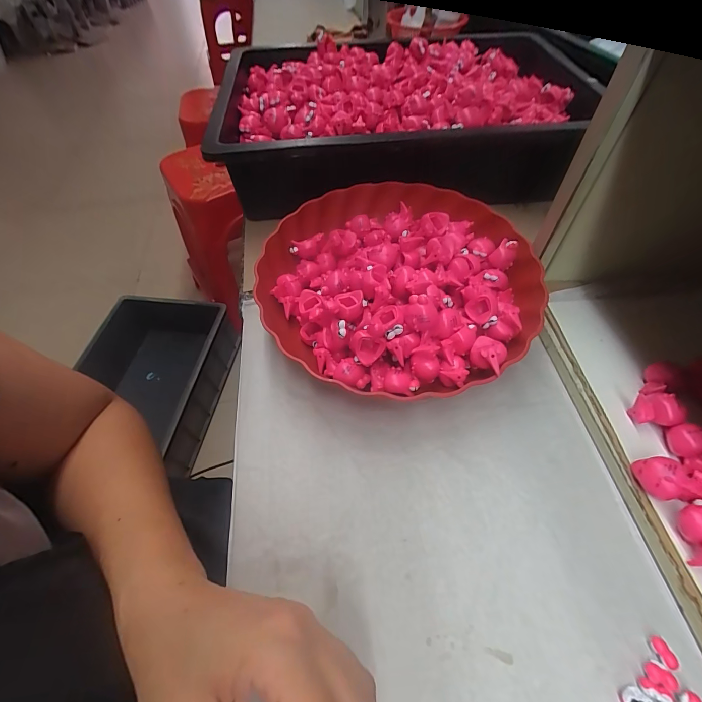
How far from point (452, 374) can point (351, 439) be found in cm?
9.2

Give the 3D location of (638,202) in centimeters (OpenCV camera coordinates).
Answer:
(22.8, -11.8, 28.4)

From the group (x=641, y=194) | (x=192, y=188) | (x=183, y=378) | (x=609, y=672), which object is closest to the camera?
(x=609, y=672)

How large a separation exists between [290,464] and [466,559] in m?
0.133

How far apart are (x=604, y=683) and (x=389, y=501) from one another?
144 millimetres

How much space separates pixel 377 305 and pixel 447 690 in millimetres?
238

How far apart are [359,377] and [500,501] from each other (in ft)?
0.430

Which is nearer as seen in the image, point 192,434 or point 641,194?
point 641,194

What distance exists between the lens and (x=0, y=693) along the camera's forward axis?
0.140 meters

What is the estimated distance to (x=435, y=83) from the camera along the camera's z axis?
1.457 ft

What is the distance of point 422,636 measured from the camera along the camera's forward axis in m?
0.208

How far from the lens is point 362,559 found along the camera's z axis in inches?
9.02

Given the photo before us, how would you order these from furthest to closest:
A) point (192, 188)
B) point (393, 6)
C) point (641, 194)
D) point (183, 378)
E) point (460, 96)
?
point (183, 378) → point (192, 188) → point (393, 6) → point (460, 96) → point (641, 194)

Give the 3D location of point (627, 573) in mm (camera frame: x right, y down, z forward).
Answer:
(172, 138, 222)

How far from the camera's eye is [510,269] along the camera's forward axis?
1.078ft

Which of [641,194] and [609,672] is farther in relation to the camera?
[641,194]

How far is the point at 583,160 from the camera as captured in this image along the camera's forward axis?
24.8cm

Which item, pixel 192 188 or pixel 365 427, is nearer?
pixel 365 427

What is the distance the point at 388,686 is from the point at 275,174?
1.414 feet

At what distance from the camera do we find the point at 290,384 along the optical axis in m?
0.305

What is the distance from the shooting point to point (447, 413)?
288mm

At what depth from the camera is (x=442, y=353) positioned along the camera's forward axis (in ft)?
0.911

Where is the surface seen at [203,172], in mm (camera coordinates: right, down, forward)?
(-415, -502, 1005)
